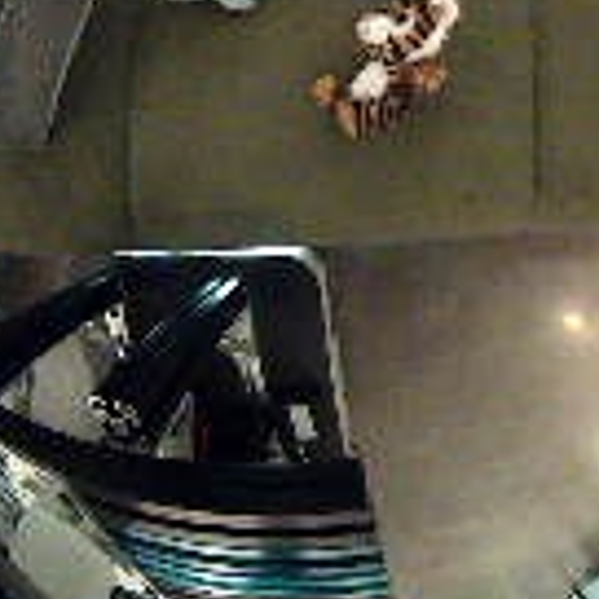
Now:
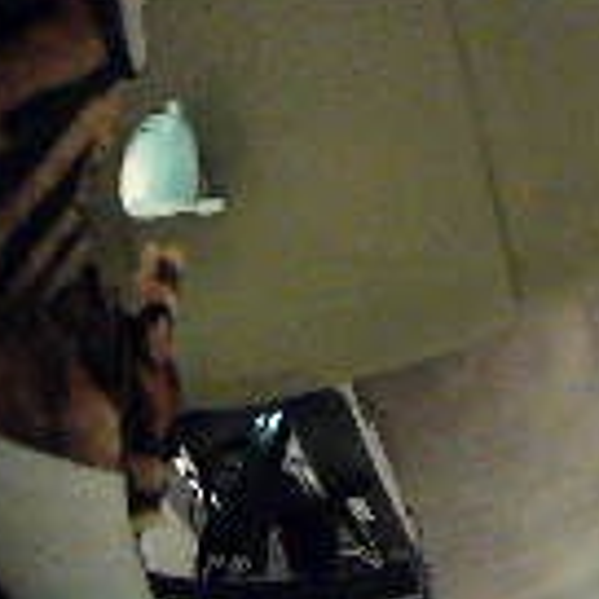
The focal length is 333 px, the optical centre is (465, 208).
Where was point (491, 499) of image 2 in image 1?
[438, 457]
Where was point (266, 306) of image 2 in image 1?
[264, 128]
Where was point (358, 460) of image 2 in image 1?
[316, 360]
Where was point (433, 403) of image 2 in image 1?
[403, 334]
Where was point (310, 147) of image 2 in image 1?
out of view
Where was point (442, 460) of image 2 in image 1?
[398, 400]
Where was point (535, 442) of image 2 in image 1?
[496, 404]
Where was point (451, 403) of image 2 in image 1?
[422, 338]
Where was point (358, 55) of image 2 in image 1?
out of view
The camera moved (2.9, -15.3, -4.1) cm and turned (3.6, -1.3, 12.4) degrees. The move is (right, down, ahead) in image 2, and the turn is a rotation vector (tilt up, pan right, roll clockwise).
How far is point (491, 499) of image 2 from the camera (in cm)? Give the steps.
In image 1: (438, 457)
Lens distortion: too large to triangulate
Depth by eye ≈ 98.0 cm
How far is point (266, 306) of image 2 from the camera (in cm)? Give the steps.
In image 1: (264, 128)
Lens distortion: too large to triangulate
Depth by eye ≈ 40.0 cm
